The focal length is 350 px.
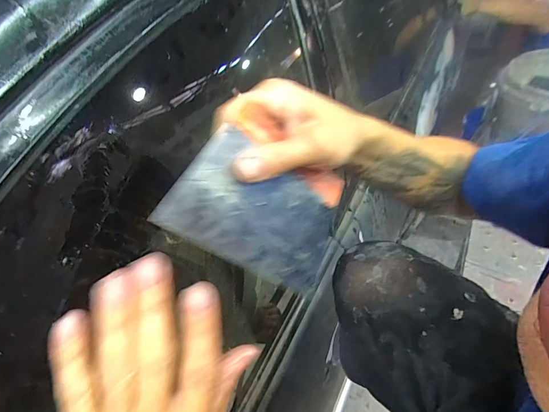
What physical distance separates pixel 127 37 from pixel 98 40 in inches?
1.16

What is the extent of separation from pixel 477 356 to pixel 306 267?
9.33 inches

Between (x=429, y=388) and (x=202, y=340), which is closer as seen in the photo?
(x=202, y=340)

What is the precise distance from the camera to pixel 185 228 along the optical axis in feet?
0.69

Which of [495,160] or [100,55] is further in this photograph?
[495,160]

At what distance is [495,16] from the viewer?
65.96 inches

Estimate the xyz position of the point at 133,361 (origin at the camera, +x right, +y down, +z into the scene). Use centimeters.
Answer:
(-7.1, 7.8, 16.9)

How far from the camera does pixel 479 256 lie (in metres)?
0.90

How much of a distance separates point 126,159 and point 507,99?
0.95 m

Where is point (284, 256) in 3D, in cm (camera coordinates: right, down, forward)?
(0.7, 3.9, 26.6)

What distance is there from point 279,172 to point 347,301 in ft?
0.72

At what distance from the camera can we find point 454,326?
0.38 m

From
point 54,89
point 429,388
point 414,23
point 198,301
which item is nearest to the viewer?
point 198,301

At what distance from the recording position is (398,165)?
0.34m

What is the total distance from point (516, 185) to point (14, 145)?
407mm

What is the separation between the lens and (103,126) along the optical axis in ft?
0.94

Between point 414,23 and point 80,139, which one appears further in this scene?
point 414,23

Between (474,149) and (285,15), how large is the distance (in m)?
0.30

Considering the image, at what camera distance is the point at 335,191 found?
296 mm

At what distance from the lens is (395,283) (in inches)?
15.02

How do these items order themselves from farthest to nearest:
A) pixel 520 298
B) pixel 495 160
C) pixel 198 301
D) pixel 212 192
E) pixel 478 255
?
pixel 478 255 > pixel 520 298 > pixel 495 160 > pixel 212 192 > pixel 198 301

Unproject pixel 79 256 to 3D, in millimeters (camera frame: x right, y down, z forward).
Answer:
(-162, 42, 275)

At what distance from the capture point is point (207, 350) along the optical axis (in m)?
0.18
